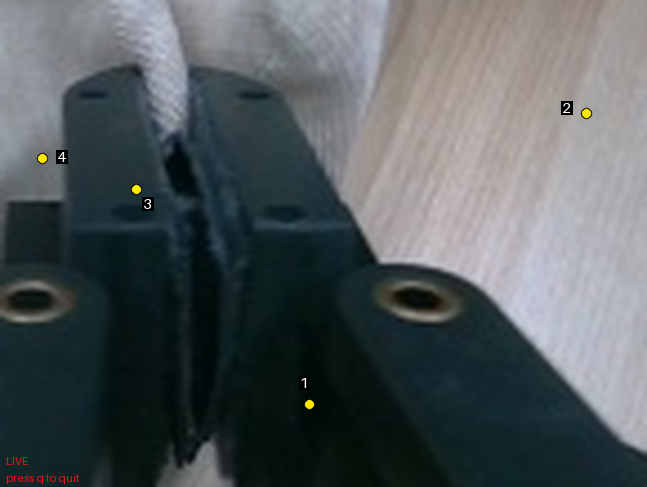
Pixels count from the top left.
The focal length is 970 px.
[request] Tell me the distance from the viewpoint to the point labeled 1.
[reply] 8 cm.
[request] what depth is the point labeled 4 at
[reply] 9 cm.
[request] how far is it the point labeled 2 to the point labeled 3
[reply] 10 cm.
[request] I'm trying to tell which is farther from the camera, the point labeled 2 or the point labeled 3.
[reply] The point labeled 2.
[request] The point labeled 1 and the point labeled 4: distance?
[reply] 4 cm.
